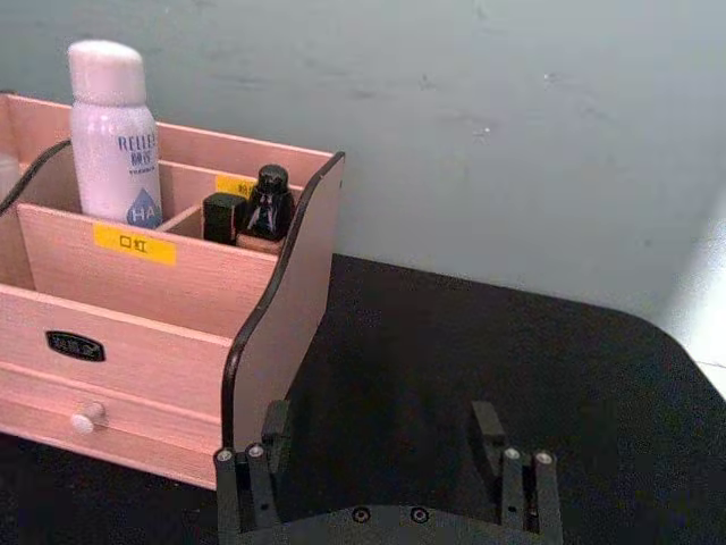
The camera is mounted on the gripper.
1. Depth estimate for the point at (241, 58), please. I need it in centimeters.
42.3 centimeters.
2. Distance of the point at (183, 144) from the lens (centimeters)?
33.7 centimeters.
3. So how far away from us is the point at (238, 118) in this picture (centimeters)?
44.9 centimeters.
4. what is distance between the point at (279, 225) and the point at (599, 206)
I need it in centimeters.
33.1 centimeters.
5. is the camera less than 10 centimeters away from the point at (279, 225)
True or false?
False.
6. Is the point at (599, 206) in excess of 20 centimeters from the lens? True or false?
True.
